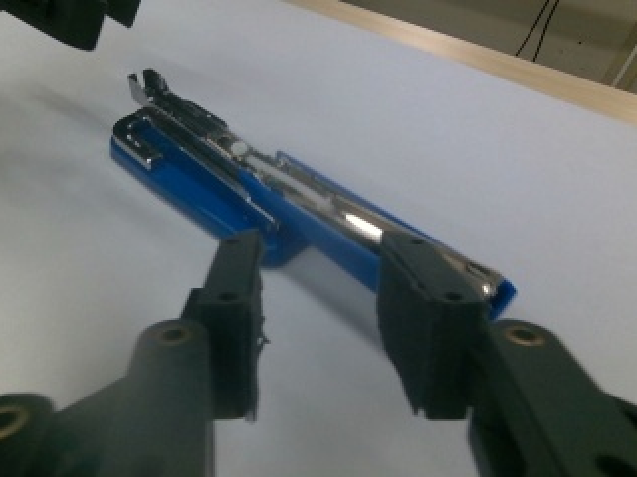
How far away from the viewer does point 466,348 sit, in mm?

75 mm.

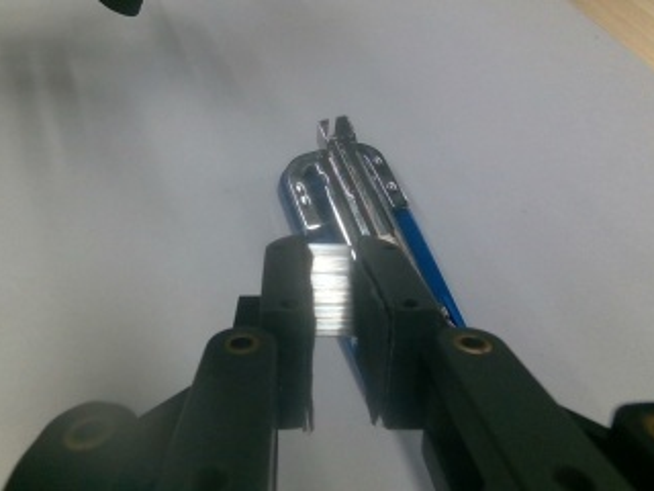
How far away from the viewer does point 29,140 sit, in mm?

251 mm.

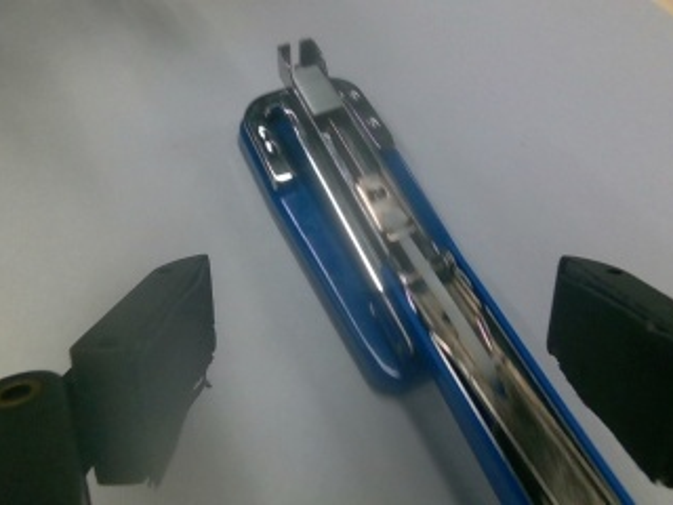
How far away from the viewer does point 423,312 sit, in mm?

132 mm.

